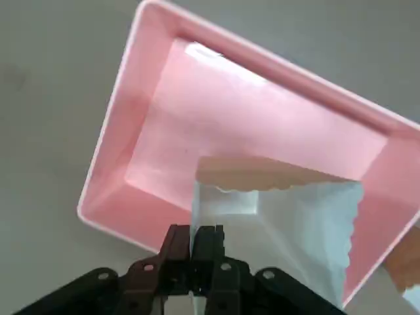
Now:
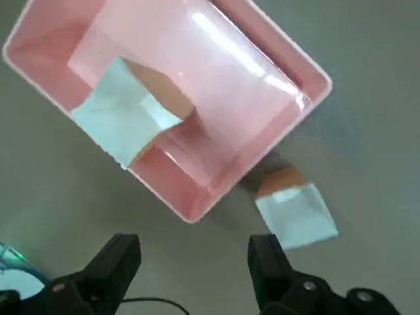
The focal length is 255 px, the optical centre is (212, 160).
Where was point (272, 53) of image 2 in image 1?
[350, 113]
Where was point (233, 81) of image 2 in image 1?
[310, 149]
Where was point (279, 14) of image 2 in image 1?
[344, 67]
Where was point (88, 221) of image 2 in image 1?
out of view
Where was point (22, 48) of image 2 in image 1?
[92, 199]
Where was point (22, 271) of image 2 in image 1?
out of view
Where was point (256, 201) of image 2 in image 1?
[405, 294]
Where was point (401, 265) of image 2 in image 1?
out of view
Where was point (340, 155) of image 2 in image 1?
out of view
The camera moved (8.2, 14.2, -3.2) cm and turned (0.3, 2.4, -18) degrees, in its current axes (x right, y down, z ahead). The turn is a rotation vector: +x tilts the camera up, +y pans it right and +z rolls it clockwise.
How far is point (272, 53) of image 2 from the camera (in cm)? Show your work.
In image 1: (350, 113)
Lens distortion: small
Without the rotation = (350, 113) rotated by (-0.3, -2.4, 18) degrees = (344, 158)
Parallax in y = 158 - 53 = 105 px
Pixels from centre = 158 - 160 = -2 px
Depth = (focal length * move down - pixels from centre * move ahead) / parallax = (255 * 14.2 - (-2) * (-3.2)) / 105 = (3621 - 6.4) / 105 = 3614.6 / 105 = 34.4 cm
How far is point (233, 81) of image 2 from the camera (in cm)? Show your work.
In image 1: (310, 149)
Lens distortion: small
Without the rotation = (310, 149) rotated by (-0.3, -2.4, 18) degrees = (297, 179)
Parallax in y = 179 - 81 = 98 px
Pixels from centre = 179 - 160 = 19 px
Depth = (focal length * move down - pixels from centre * move ahead) / parallax = (255 * 14.2 - 19 * (-3.2)) / 98 = (3621 - (-60.8)) / 98 = 3681.8 / 98 = 37.6 cm
